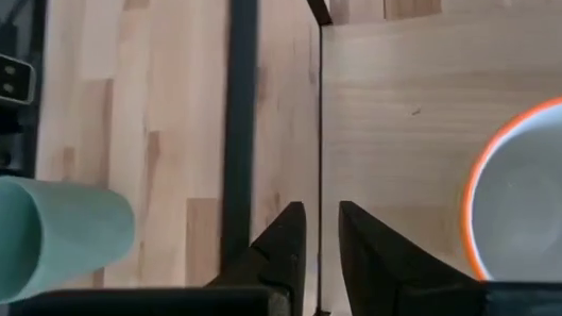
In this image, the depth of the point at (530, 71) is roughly 0.203 m.
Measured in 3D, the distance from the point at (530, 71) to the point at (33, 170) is 0.452 m.
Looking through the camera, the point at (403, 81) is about 0.225 m away.
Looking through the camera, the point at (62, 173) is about 0.359 m away.
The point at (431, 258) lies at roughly 0.068 m from the camera.
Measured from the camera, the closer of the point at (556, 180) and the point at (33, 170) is the point at (556, 180).
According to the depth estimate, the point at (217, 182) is 0.307 m from the camera.
